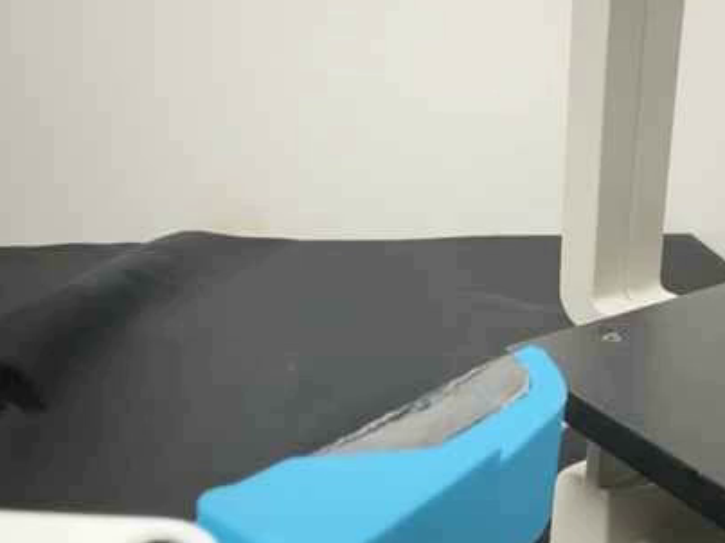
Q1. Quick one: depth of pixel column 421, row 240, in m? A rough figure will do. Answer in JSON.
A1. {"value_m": 1.17}

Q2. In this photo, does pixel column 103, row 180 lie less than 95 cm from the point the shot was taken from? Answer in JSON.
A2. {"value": false}

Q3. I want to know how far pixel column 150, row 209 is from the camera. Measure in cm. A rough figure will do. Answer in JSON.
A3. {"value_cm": 123}

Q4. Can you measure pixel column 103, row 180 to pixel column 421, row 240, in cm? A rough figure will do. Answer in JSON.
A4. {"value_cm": 48}

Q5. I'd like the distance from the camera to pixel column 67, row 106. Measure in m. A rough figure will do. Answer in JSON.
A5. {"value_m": 1.18}

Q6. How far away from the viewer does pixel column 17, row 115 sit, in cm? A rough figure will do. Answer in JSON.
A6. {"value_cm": 120}

